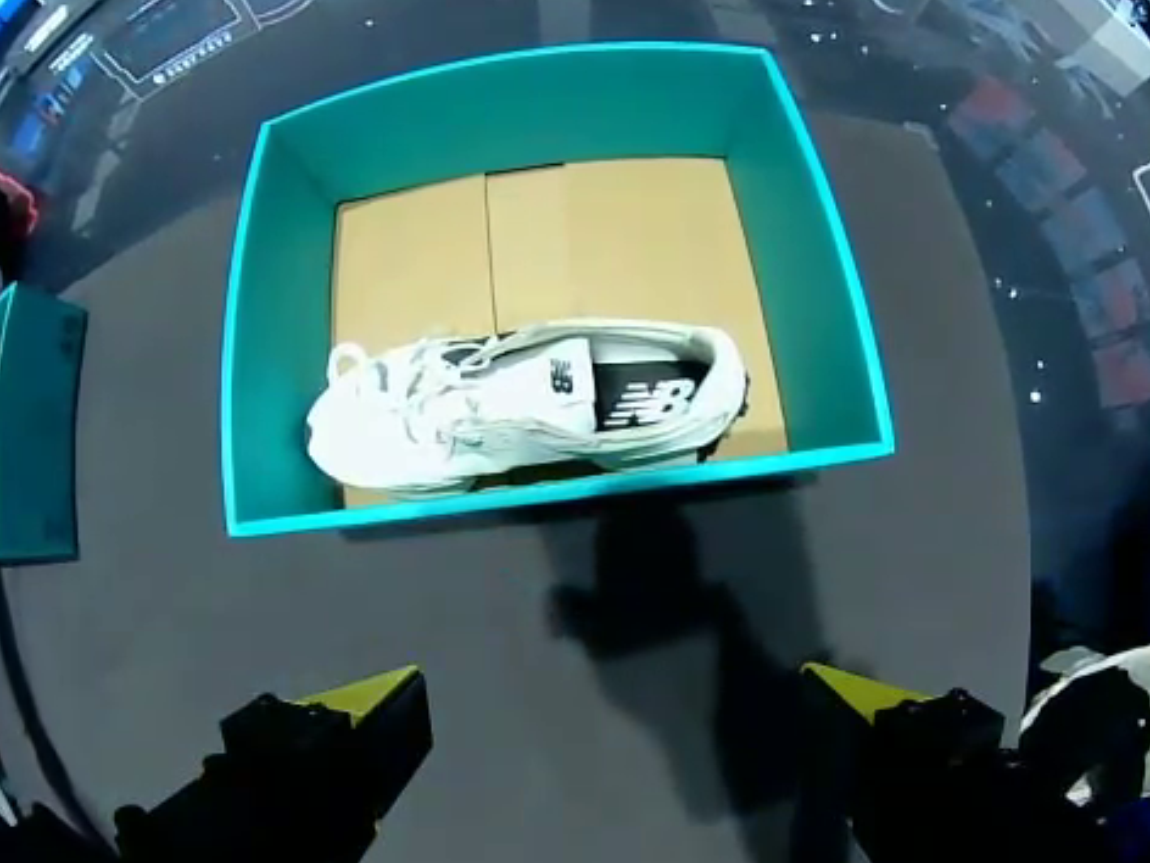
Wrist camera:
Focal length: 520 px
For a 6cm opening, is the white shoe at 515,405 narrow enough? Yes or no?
No.
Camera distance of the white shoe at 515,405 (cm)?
28cm.
